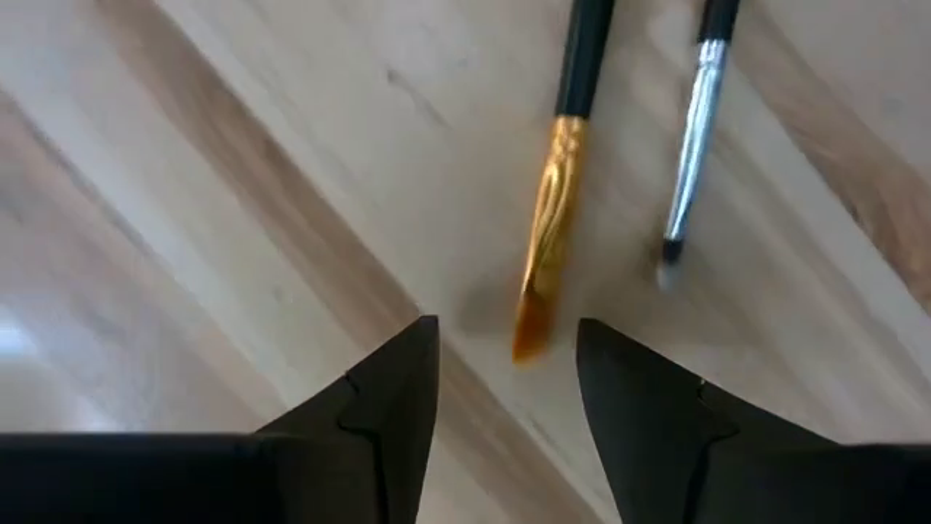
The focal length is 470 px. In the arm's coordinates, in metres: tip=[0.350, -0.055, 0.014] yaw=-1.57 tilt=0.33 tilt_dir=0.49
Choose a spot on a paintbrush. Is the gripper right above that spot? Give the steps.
Paintbrush: pixel (538, 288)
Spot straight below the gripper: (512, 345)
Offset right in the image ≈ 0.006 m
Offset up in the image ≈ 0.014 m
Image right, in the arm's axes = (cos(yaw), sin(yaw)) = (cos(-1.57), sin(-1.57)) = (0.001, -1.000)
Image up, in the arm's axes = (-sin(yaw), cos(yaw)) = (1.000, 0.001)
Move = offset right * image right + offset up * image up = 0.006 * (0.001, -1.000) + 0.014 * (1.000, 0.001) = (0.014, -0.006) m
New position = tip + move = (0.350, -0.055) + (0.014, -0.006) = (0.364, -0.061) m
Length of the move = sqrt(0.014^2 + (-0.006)^2) = 0.015 m
Lined up (within 0.02 m)? 0.015 < 0.02, so yes
